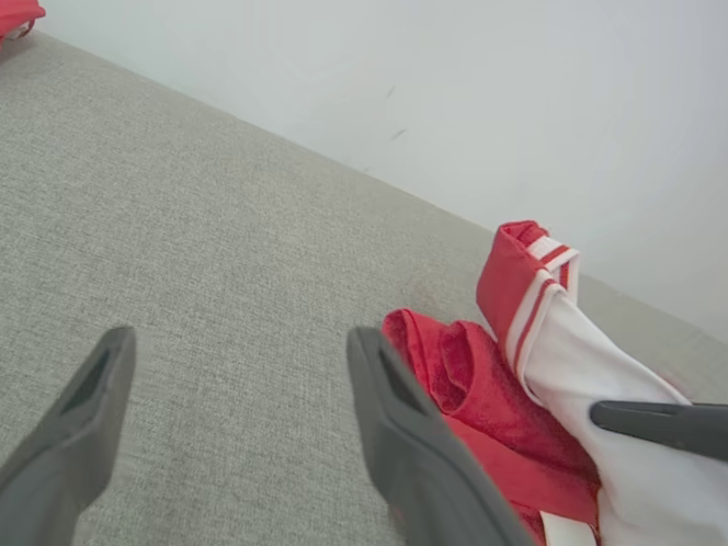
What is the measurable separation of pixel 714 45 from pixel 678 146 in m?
0.108

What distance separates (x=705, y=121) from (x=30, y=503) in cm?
76.4

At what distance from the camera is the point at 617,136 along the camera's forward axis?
67.2cm

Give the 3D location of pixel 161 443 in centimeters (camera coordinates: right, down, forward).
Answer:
(-6.5, 5.6, 16.6)

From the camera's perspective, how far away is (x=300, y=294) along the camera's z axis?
25.7 cm

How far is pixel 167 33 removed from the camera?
522 mm

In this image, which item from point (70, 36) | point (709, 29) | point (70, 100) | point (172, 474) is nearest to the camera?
point (172, 474)

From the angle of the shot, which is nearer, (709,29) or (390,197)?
(390,197)

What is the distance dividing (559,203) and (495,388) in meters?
0.518

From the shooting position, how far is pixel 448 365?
255 millimetres

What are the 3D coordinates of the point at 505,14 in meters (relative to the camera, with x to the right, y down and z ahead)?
(0.134, -0.253, 0.576)

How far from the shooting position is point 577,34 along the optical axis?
1.968ft

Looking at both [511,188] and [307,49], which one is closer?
[307,49]

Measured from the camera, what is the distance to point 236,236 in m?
0.265

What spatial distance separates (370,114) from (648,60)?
284 mm

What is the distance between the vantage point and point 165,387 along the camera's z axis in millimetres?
181

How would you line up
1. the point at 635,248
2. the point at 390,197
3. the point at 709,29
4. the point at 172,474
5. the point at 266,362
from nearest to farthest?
the point at 172,474 < the point at 266,362 < the point at 390,197 < the point at 709,29 < the point at 635,248

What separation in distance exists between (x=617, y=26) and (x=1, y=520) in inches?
26.60

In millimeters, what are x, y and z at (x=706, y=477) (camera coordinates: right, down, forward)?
(116, 71, 212)

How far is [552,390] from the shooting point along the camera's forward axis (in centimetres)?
23.5

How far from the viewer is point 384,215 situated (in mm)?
388

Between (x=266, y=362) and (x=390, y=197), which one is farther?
(x=390, y=197)

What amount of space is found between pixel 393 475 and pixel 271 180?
27.6cm
